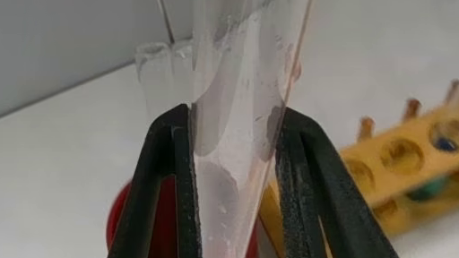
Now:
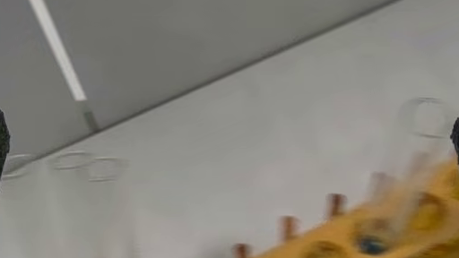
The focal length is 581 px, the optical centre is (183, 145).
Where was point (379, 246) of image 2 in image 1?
[453, 145]
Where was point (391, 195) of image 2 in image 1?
out of view
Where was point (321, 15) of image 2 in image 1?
out of view
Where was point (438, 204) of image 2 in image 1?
out of view
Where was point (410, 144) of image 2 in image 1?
out of view
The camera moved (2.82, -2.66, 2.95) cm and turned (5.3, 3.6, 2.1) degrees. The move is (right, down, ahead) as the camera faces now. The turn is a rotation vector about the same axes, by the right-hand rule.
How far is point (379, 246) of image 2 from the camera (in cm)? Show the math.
In image 1: (453, 145)
Lens distortion: small
Without the rotation = (453, 145) rotated by (-5.3, -3.6, -2.1) degrees = (411, 189)
Shift in y = 189 - 246 = -57 px
Pixels from centre = 189 - 145 = 44 px
Depth = (focal length * move down - pixels from centre * move ahead) / shift = (581 * (-2.66) - 44 * 2.95) / (-57) = (-1545.46 - 129.8) / (-57) = -1675.26 / (-57) = 29.4 cm
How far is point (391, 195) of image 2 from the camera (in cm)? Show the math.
In image 1: out of view, so can't triangulate
Depth by eye ~ 30.1 cm
